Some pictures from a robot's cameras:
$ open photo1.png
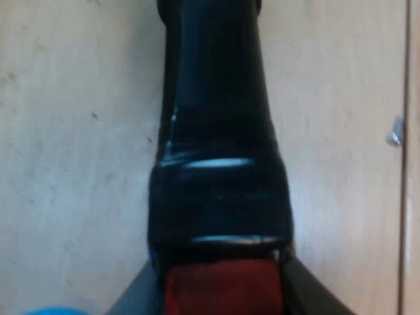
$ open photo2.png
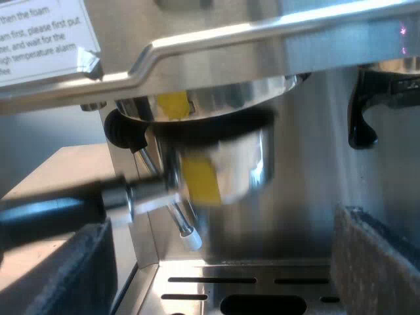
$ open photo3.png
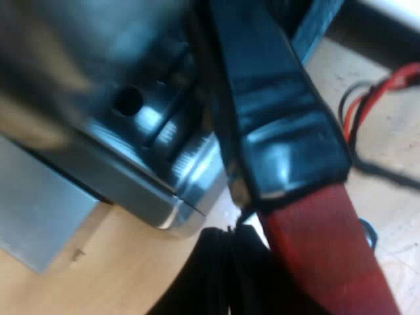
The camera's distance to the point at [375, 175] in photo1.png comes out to 20.5 cm.
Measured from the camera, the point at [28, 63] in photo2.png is 14.1 cm away.
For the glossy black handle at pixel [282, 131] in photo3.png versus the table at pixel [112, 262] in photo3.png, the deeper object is the table.
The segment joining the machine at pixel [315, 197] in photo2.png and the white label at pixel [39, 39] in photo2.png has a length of 19.8 cm.
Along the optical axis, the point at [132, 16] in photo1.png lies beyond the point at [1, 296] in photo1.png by 3.1 cm.
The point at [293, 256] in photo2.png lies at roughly 29.6 cm from the camera.
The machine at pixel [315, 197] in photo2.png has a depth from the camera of 27.3 cm.
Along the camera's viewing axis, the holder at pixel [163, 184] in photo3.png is 22.1 cm out.
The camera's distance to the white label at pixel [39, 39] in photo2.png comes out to 13.6 cm.
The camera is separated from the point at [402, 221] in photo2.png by 26.9 cm.
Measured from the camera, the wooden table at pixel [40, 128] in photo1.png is 21.0 cm away.
